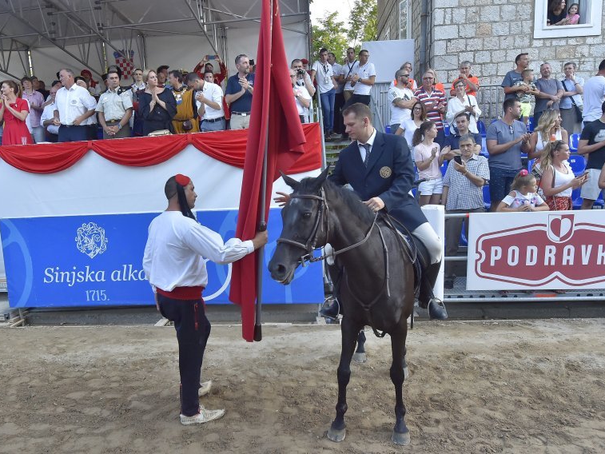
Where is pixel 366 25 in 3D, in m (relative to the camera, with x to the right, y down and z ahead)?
(5.24, -16.49, 40.21)

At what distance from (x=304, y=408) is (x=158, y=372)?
1.90 metres

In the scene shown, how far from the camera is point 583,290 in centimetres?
714

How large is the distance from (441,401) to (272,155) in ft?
9.43

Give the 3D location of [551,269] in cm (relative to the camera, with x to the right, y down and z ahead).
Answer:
(354, 61, 701)

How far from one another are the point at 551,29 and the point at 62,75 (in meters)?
12.4

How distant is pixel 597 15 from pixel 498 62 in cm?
278

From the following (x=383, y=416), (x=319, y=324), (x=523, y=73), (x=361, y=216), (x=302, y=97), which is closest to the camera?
(x=361, y=216)

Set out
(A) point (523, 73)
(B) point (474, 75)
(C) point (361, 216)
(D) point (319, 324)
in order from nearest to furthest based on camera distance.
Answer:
1. (C) point (361, 216)
2. (D) point (319, 324)
3. (A) point (523, 73)
4. (B) point (474, 75)

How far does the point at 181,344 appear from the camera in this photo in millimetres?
4180

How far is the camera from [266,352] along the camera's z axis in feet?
19.8

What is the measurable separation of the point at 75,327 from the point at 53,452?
3.55 metres

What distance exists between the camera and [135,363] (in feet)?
19.2

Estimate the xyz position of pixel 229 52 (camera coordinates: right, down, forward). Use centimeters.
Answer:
(-249, -599, 1676)

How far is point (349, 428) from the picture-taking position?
14.1ft

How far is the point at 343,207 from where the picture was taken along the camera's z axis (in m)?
3.66

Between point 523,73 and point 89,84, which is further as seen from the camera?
point 89,84

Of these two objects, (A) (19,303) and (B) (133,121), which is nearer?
(A) (19,303)

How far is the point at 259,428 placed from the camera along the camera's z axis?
171 inches

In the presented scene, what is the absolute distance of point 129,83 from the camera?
17.0 metres

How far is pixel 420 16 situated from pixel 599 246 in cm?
994

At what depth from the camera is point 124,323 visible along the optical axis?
768cm

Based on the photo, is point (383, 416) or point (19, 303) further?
point (19, 303)
